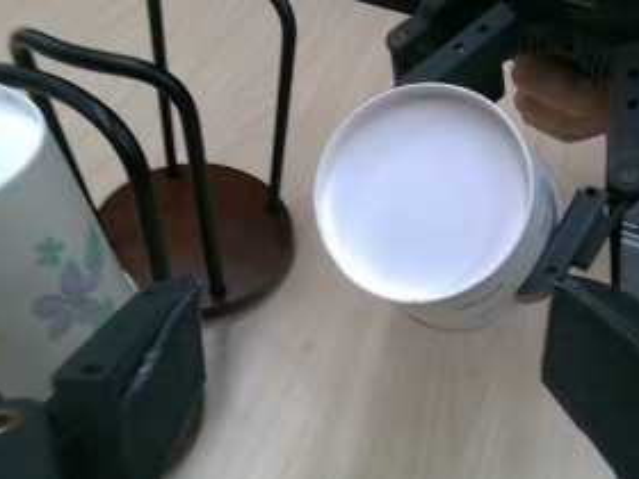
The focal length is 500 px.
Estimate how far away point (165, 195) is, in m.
0.279
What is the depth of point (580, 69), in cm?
18.3
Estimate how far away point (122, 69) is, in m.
0.148
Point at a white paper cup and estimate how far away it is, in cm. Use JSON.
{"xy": [434, 197], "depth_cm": 11.8}
